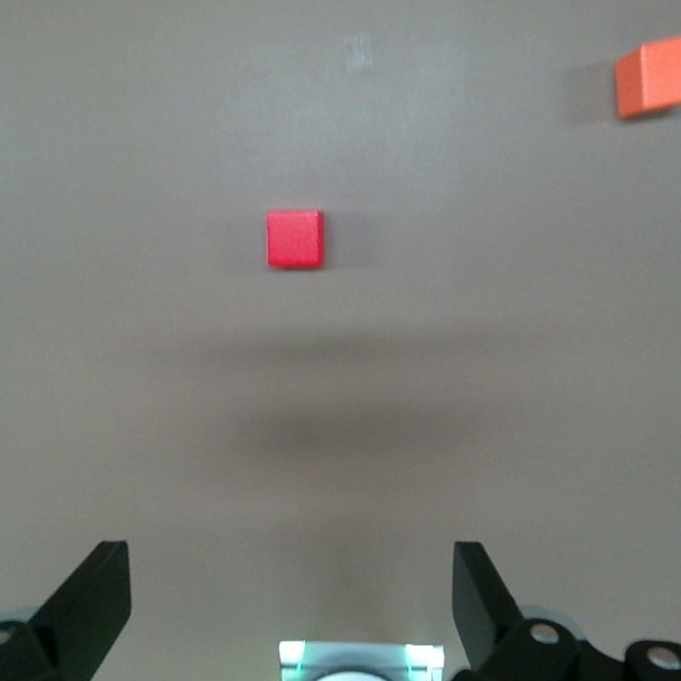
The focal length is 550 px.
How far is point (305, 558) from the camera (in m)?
0.62
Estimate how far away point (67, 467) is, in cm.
60.7
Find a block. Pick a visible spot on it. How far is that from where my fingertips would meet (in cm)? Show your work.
Where the fingertips would meet: pixel (293, 554), depth ~ 16.4 cm
Block: pixel (661, 74), depth ~ 45.2 cm
Forward = object depth - fingertip depth = 45.2 - 16.4 = 28.8 cm
Right of the fingertips ~ 28.7 cm
Down from the fingertips ~ -28.8 cm
Distance = sqrt(forward**2 + right**2 + down**2) = sqrt(28.8**2 + 28.7**2 + (-28.8)**2) = 49.8 cm
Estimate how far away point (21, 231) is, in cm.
54.9
